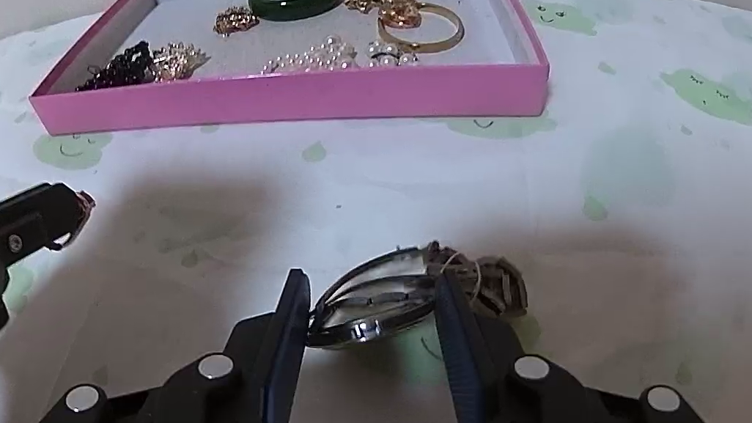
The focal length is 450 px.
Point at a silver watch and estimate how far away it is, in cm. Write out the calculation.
Location: (376, 306)
Endpoints: (404, 248), (418, 324)
Size in the image = √((418 - 404)² + (324 - 248)²) = 77 px
True size ≈ 2.1 cm
Distance from the camera = focal length × true size / size in the image = 450 × 2.1 / 77 = 12.3 cm
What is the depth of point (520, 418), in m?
0.066
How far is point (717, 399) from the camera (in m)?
0.107
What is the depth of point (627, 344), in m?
0.130
